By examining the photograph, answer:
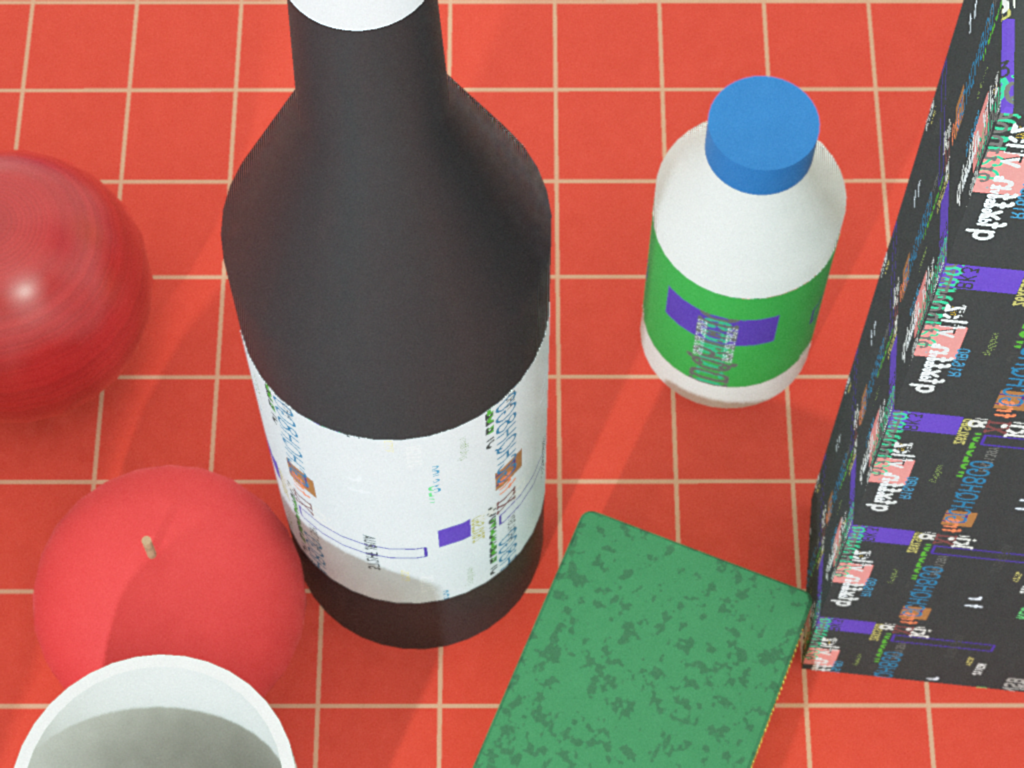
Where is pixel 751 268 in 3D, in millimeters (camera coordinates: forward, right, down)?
(614, 67, -32)

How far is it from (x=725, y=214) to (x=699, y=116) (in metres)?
0.139

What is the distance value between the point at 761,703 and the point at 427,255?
0.200m

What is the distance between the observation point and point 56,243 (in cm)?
63.5

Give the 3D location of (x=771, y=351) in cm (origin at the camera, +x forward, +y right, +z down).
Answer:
(66.0, 7.8, -1.0)

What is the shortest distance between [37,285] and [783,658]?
0.775 feet

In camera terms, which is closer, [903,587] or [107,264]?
[903,587]

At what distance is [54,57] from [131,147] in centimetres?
4.6

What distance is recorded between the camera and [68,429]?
689 millimetres

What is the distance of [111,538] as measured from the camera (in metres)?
0.599

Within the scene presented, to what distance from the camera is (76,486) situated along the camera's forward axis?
68.1 cm

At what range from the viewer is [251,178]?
487mm

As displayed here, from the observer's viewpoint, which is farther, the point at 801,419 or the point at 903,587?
the point at 801,419

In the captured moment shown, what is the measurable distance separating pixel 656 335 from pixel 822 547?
91 millimetres

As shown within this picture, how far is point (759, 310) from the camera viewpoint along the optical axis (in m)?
0.633

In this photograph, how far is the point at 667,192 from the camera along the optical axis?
622 millimetres

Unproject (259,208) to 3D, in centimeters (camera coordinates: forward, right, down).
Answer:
(48.2, -5.5, -3.8)

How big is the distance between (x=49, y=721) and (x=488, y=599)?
142 mm

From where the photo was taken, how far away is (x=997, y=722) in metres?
0.647

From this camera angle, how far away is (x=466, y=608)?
63.5 cm

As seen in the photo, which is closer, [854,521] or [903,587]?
[854,521]

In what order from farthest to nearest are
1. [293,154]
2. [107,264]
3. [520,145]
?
[107,264] → [520,145] → [293,154]

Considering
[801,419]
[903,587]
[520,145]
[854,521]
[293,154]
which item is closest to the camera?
[293,154]
